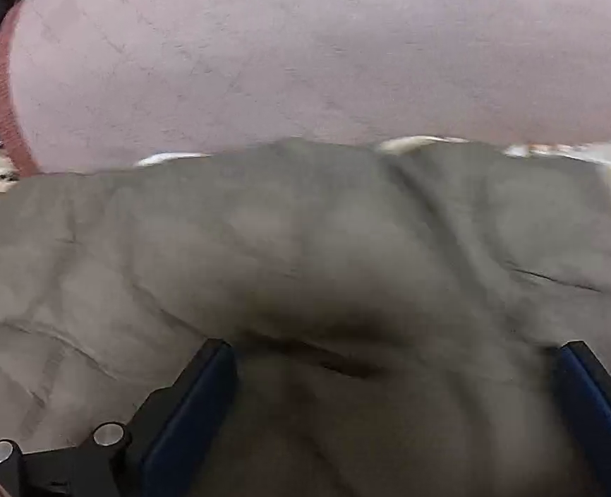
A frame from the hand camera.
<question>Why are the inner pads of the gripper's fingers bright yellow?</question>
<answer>They are not yellow; they are dark blue.</answer>
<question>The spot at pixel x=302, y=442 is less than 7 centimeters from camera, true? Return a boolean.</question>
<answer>false</answer>
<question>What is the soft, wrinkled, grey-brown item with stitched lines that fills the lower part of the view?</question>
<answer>It is a piece of quilted fabric.</answer>
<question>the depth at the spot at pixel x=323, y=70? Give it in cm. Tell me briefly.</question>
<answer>Around 28.7 centimeters.</answer>
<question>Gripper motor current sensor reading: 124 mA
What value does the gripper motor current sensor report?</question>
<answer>It reports 124 mA.</answer>
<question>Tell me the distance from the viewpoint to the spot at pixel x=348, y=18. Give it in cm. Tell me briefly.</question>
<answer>26.2 centimeters.</answer>
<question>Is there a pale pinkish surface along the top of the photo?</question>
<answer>Yes, there is.</answer>
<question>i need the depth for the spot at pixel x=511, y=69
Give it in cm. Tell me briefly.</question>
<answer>25.5 centimeters, roughly.</answer>
